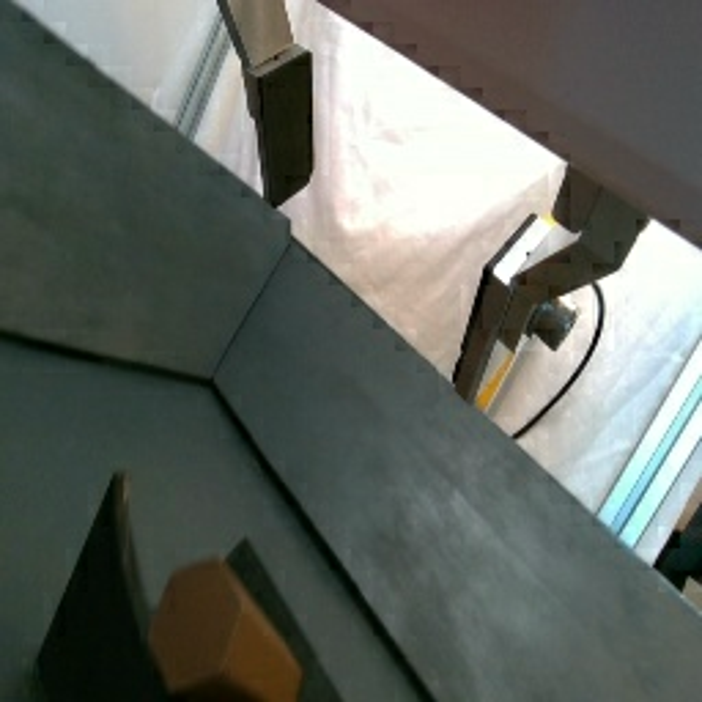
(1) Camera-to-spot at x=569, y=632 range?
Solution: 33.5 centimeters
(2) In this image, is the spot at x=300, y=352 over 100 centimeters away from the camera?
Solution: No
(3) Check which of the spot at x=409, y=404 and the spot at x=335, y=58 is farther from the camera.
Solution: The spot at x=335, y=58
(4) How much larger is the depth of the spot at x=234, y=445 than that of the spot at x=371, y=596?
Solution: 7.5 centimeters
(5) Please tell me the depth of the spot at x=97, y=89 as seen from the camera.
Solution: 39.4 centimeters
